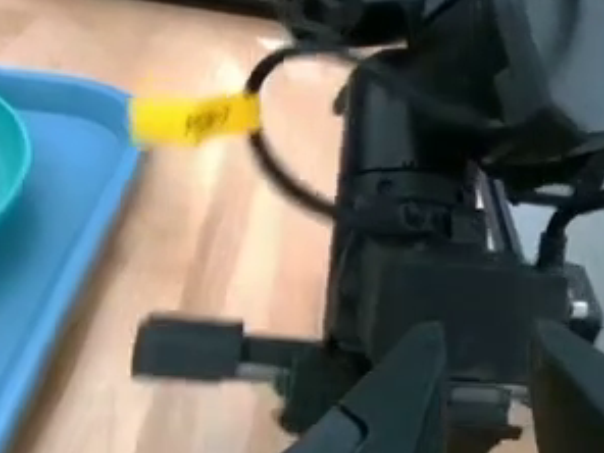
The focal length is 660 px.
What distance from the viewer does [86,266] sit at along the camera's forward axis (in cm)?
35.9

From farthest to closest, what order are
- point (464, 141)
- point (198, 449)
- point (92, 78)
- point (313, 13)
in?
point (92, 78) > point (198, 449) > point (313, 13) > point (464, 141)

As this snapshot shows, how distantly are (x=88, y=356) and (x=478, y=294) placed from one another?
0.221m

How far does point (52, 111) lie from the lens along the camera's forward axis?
1.684 ft

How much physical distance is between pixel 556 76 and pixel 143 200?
32.4 centimetres

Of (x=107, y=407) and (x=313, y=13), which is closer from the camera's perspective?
(x=313, y=13)

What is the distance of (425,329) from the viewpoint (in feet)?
0.331

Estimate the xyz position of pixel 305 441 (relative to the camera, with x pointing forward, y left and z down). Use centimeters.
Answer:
(6.8, -0.1, 2.2)

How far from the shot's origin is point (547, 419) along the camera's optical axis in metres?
0.087

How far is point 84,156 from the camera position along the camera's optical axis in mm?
475

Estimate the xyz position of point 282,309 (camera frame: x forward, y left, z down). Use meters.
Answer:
(0.378, 0.009, 0.046)

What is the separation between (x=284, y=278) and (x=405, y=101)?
200mm

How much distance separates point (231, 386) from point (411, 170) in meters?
0.163

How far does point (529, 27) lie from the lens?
0.173 m

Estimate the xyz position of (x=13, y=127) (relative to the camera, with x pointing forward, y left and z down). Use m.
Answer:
(0.427, 0.168, -0.059)

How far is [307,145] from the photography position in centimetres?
52.2

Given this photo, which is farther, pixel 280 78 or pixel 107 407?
pixel 280 78

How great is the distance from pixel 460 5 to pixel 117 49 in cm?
47.1

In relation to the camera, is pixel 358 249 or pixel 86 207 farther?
pixel 86 207

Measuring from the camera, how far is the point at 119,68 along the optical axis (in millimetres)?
585

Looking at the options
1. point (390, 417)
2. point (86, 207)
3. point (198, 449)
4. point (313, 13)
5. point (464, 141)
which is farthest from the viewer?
point (86, 207)

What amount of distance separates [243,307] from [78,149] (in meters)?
0.183

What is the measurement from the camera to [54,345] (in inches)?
13.55
